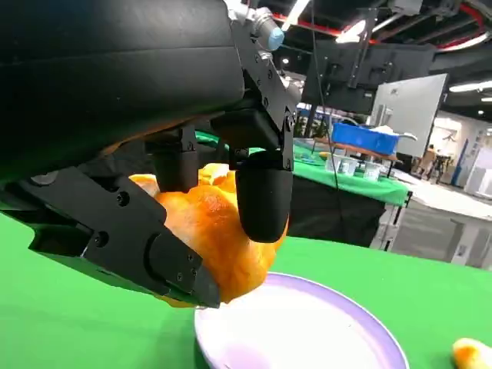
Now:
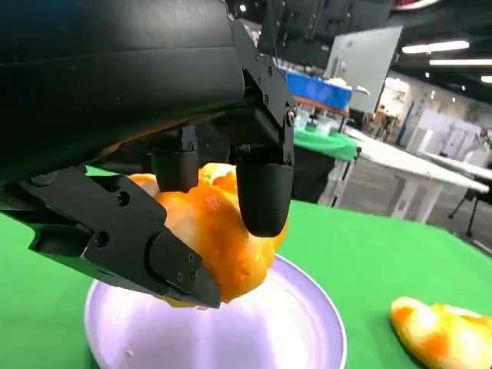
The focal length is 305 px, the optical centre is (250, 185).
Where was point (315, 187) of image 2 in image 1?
[366, 231]
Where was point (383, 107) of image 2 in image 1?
[433, 147]
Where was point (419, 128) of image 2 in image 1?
[476, 167]
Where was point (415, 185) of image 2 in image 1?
[475, 229]
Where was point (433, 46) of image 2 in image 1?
[484, 83]
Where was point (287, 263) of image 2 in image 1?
[348, 300]
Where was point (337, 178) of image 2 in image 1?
[389, 222]
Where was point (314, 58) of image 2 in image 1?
[357, 104]
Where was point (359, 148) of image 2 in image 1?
[410, 192]
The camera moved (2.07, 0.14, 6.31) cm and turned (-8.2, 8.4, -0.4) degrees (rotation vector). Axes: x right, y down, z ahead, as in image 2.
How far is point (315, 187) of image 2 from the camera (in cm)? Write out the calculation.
Same point in image 1: (366, 231)
Lens distortion: small
Corrected for the turn = (366, 231) rotated by (8.2, -8.4, 0.4) degrees = (316, 187)
Shift in x = 316 − 315 = 1 px, too small to triangulate
Estimated depth ≈ 105.9 cm
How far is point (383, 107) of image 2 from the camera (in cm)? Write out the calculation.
Same point in image 1: (433, 147)
Lens distortion: small
Corrected for the turn = (433, 147) rotated by (8.2, -8.4, 0.4) degrees = (381, 107)
Shift in x = 381 − 383 = -2 px, too small to triangulate
Estimated depth ≈ 560.3 cm
